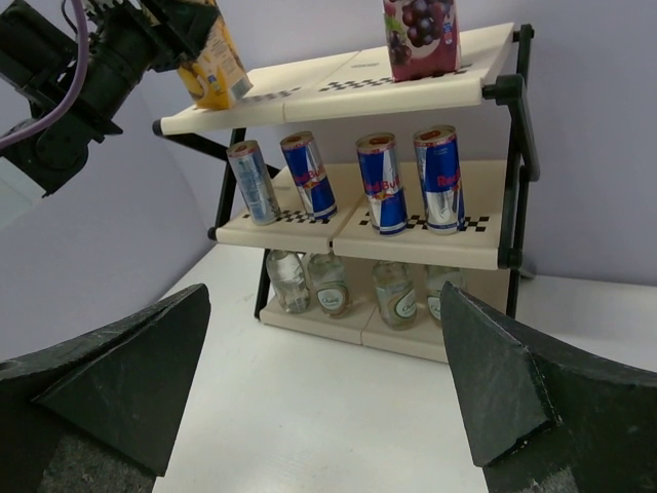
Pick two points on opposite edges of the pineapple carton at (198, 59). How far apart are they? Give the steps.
Real size ≈ 8.1 cm
Endpoints: (177, 69), (233, 44)
Size in pixels = √((233 - 177)² + (69 - 44)²) = 61 px
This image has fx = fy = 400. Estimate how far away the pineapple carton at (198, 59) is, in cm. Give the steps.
Depth = focal length × real size / size in pixels = 400 × 8.1 / 61 = 53.1 cm
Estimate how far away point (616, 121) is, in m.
0.554
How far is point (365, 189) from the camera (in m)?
0.536
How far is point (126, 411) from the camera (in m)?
0.094
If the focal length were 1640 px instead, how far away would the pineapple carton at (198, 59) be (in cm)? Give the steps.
Depth = focal length × real size / size in pixels = 1640 × 8.1 / 61 = 217.8 cm
